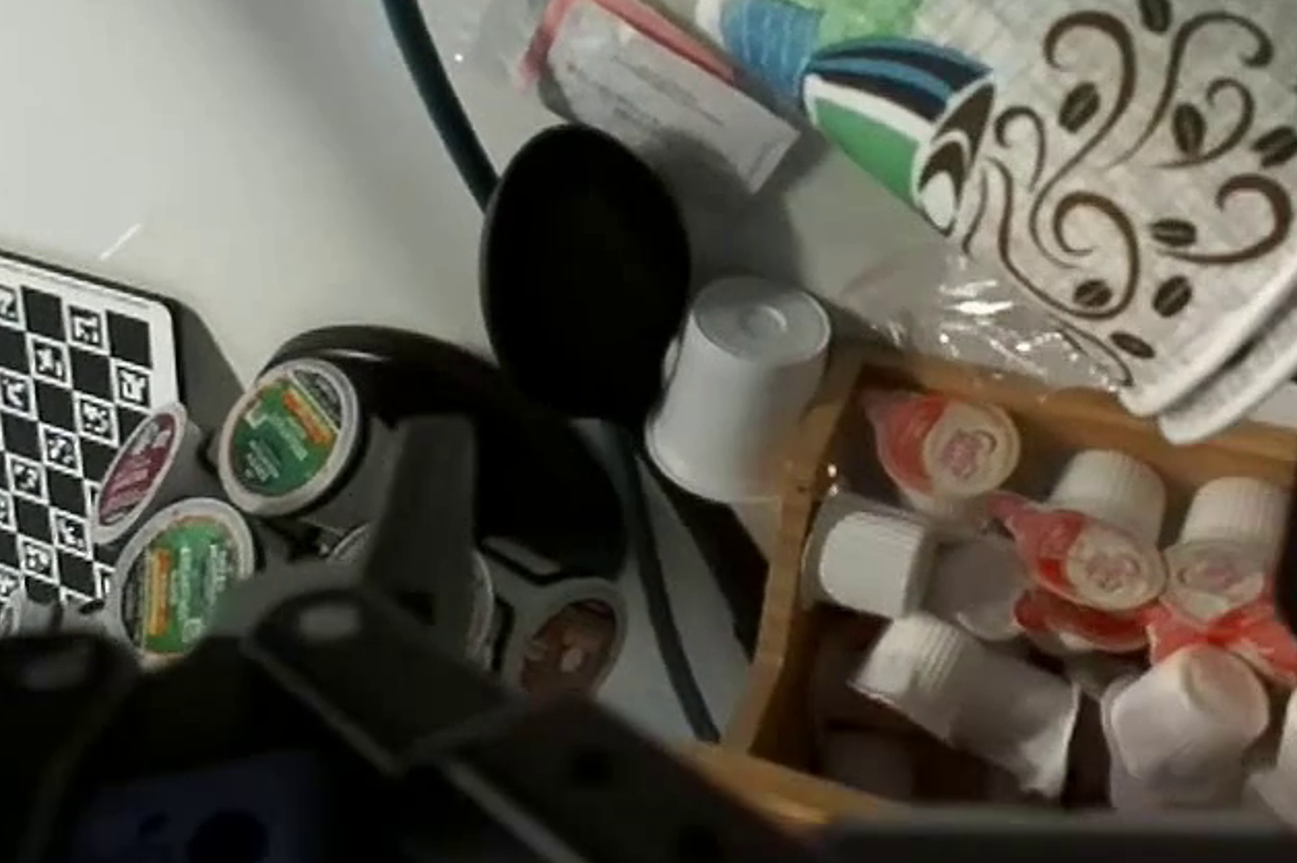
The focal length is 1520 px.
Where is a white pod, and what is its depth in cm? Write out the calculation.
Location: (740, 385)
Opposite edges: (702, 499), (774, 284)
Size in pixels = √((774 - 702)² + (499 - 284)²) = 227 px
Actual size ≈ 6.0 cm
Distance from the camera = focal length · actual size / size in pixels = 1520 · 6.0 / 227 = 40.2 cm
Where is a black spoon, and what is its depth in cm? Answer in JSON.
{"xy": [583, 271], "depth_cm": 39.3}
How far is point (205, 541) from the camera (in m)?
0.430
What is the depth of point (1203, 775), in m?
0.377
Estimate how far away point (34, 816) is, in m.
0.092
